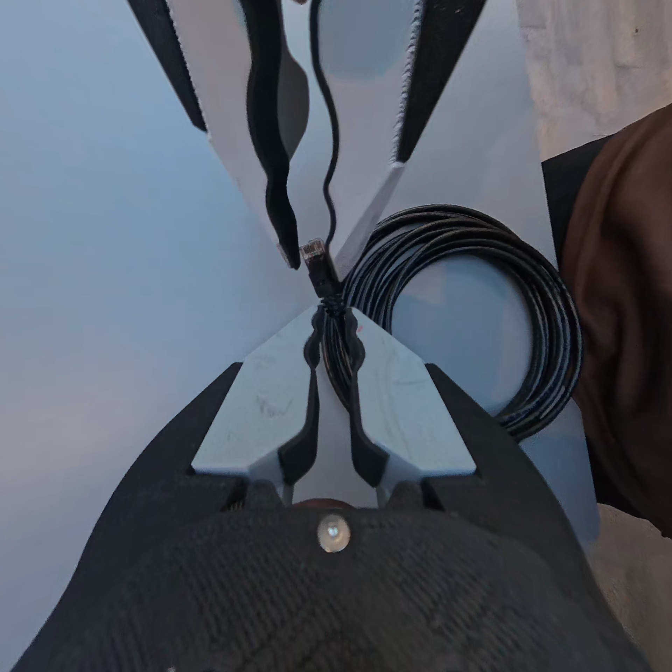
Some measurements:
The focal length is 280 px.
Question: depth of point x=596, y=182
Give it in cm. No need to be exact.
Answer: Estimated at 25 cm.

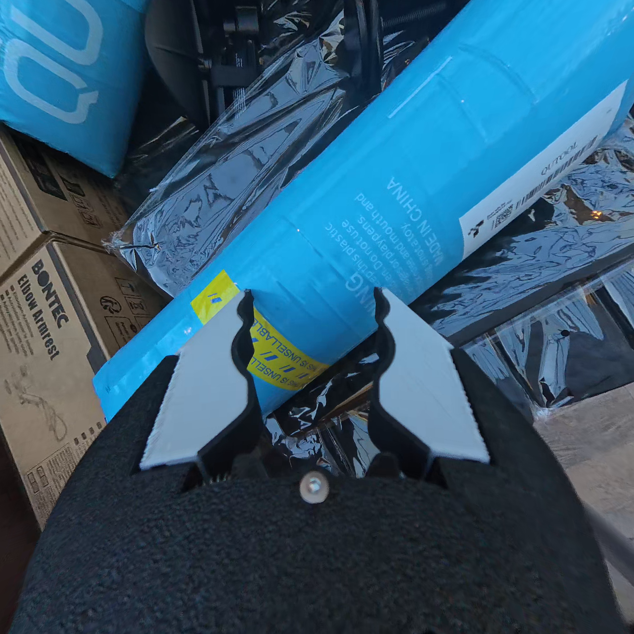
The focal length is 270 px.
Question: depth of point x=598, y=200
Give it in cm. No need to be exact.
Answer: Estimated at 22 cm.

